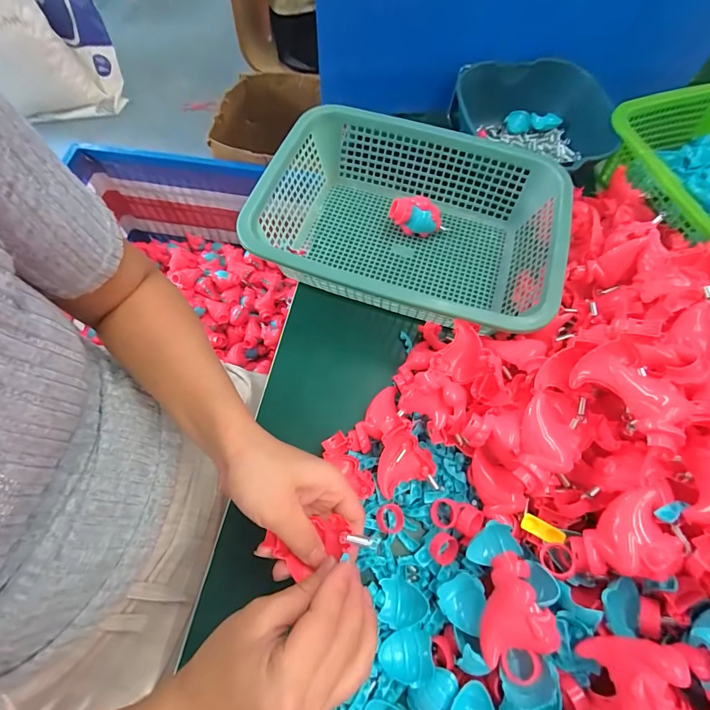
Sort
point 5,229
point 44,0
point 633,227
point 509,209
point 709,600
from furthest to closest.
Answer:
point 44,0 > point 509,209 > point 633,227 > point 709,600 > point 5,229

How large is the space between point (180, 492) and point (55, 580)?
0.113 metres

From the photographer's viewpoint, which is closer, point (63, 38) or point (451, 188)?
point (451, 188)

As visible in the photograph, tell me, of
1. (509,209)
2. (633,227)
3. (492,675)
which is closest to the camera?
(492,675)

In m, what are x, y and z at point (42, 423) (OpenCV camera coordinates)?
(-0.193, 0.043, 0.233)

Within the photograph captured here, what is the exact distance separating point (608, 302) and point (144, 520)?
0.515m

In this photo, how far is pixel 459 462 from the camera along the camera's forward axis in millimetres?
376

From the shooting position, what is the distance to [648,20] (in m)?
0.586

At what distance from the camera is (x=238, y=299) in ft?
3.207

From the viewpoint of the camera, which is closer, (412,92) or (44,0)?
(412,92)

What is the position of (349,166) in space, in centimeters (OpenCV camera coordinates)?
(-0.7, -27.1, 54.1)

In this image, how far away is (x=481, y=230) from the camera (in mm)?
541

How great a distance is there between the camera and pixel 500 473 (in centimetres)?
35.9

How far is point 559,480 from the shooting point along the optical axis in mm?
341

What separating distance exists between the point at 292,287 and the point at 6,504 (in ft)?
2.739

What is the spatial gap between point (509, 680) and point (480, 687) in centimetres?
3.4

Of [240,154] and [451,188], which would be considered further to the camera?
[240,154]

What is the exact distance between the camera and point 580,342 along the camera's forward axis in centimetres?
34.0

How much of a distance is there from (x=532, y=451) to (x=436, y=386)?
0.097 m

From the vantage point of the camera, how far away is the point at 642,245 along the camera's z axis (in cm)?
40.5

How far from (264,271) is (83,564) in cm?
84.7

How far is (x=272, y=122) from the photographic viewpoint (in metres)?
1.203

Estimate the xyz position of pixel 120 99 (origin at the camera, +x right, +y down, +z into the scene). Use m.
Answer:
(-1.020, -1.113, 1.640)
